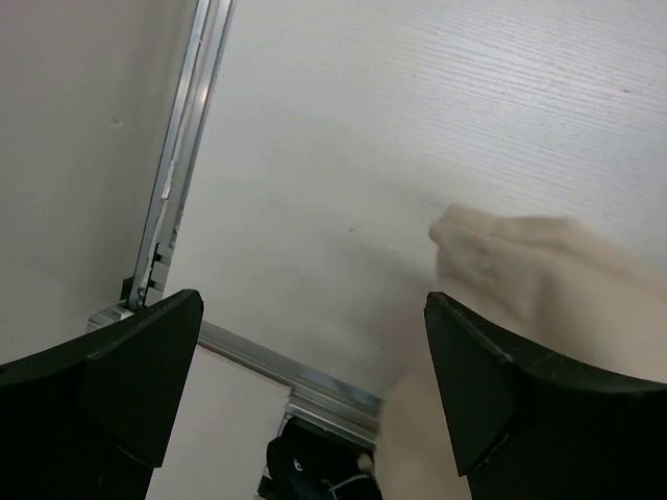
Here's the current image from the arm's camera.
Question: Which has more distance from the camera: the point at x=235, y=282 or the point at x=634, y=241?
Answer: the point at x=235, y=282

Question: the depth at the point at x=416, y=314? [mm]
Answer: about 344mm

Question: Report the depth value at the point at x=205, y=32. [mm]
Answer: about 355mm

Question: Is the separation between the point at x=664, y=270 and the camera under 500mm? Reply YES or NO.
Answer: YES

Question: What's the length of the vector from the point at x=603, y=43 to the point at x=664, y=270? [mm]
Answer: about 166mm

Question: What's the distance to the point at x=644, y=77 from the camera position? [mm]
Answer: about 276mm

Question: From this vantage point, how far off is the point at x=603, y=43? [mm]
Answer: about 279mm

